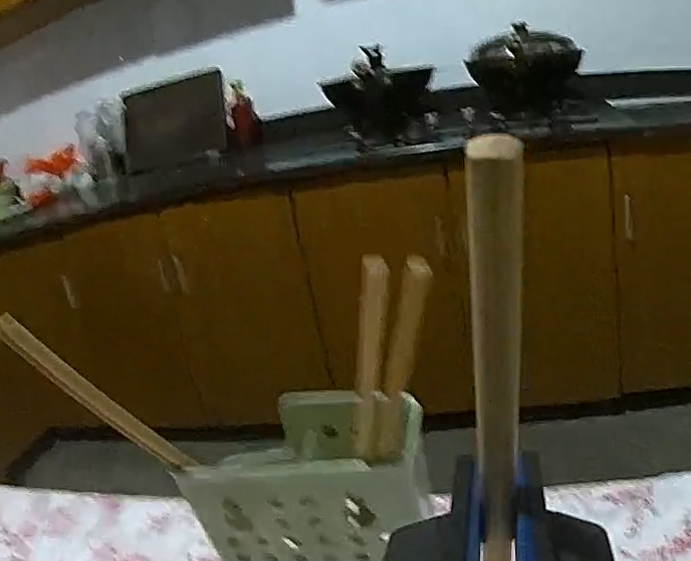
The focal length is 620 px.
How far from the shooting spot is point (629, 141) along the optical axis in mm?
1266

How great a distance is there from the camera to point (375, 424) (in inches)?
10.54

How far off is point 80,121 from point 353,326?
53.31 inches

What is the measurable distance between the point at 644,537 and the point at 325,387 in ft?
4.421

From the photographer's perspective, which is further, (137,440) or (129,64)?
(129,64)

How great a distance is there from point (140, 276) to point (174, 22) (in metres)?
0.959

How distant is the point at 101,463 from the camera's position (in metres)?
1.869

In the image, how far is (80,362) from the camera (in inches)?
74.09

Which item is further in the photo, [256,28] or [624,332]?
[256,28]

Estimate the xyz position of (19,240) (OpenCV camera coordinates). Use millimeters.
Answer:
(-1060, -141, 1786)

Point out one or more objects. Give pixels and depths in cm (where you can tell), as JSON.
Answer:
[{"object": "upright chopstick", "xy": [495, 311]}, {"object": "pale green perforated utensil holder", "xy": [309, 522], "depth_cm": 31.1}]

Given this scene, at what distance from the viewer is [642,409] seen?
4.928ft

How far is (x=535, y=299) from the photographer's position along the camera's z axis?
4.775 feet

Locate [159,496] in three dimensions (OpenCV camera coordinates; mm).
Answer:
(-556, 592, 1638)

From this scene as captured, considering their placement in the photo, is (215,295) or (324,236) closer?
(324,236)

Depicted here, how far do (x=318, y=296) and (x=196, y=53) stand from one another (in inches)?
42.14

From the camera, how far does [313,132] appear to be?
2012 mm

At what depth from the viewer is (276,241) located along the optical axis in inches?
61.42
